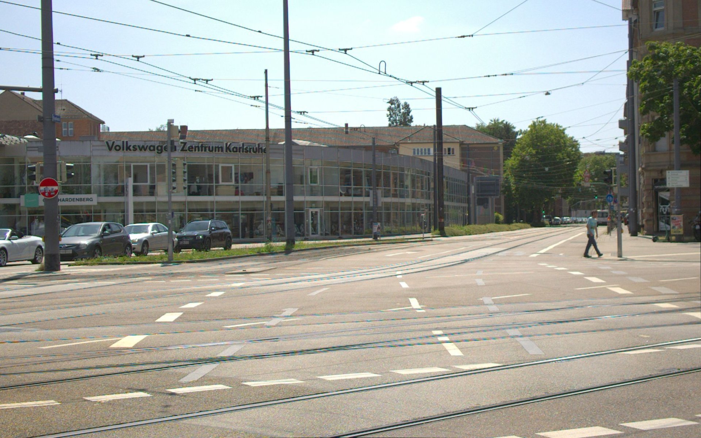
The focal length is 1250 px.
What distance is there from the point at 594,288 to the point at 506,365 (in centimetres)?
1230

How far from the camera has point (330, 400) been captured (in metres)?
9.84

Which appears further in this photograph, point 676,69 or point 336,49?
point 676,69

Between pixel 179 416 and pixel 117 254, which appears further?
pixel 117 254

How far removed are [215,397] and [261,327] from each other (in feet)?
21.5

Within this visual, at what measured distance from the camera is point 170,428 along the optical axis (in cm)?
844

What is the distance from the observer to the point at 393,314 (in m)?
18.2

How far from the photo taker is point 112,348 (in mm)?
13837

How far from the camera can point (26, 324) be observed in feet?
57.8

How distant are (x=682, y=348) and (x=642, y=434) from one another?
5.11 m

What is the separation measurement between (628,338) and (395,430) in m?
6.45

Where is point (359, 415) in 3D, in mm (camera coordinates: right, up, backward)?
(82, -1401, -8753)

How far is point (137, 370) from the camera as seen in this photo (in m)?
11.8

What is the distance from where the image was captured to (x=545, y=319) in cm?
1702

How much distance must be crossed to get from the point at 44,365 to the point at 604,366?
5.40m

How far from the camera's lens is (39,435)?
8.27m

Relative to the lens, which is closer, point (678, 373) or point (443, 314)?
point (678, 373)

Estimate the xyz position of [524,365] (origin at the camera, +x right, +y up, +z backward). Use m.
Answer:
(1.66, -1.41, -11.82)

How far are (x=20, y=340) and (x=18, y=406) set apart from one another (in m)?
5.68

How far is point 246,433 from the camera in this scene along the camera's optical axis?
816cm

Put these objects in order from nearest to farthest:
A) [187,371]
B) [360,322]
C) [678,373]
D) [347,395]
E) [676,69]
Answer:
[347,395]
[678,373]
[187,371]
[360,322]
[676,69]

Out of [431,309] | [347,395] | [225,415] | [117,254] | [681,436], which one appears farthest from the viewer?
[117,254]

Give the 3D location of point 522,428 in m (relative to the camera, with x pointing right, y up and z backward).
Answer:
(1.17, -1.43, -8.42)
